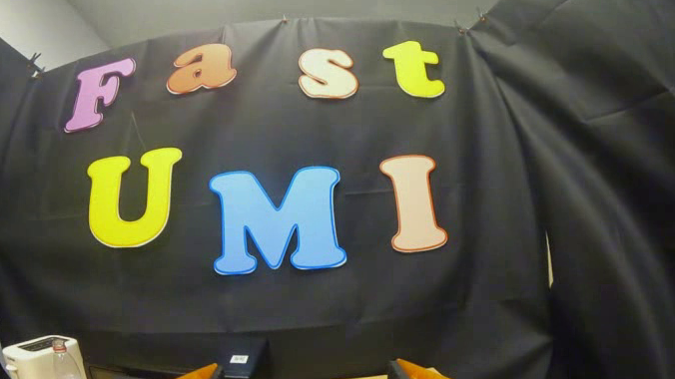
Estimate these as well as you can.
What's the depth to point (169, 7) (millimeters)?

1554 mm

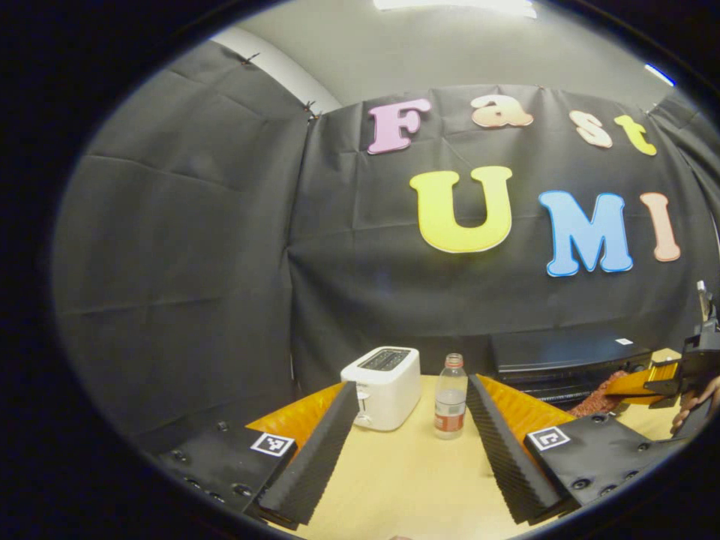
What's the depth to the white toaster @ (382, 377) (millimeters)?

436 mm

